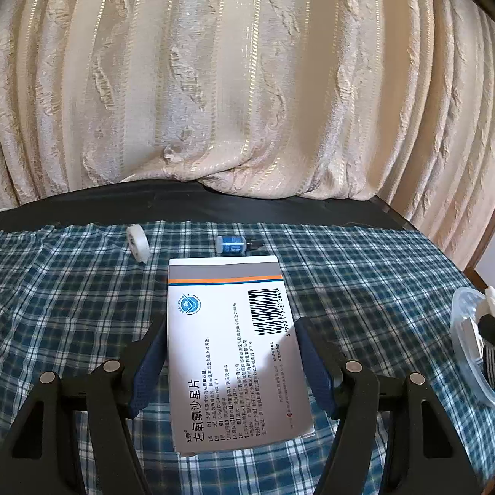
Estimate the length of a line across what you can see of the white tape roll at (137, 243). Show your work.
True span: about 4.4 cm
Edge pixels: (132, 224), (143, 263)
Apparent span = sqrt((143 - 132)^2 + (263 - 224)^2) = 41 px
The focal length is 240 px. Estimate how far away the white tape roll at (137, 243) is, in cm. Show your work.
Depth = focal length * true span / apparent span = 240 * 4.4 / 41 = 25.8 cm
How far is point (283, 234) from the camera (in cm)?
33.8
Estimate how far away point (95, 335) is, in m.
0.179
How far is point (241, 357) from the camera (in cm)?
10.0
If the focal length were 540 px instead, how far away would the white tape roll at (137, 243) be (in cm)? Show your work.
Depth = focal length * true span / apparent span = 540 * 4.4 / 41 = 58.0 cm
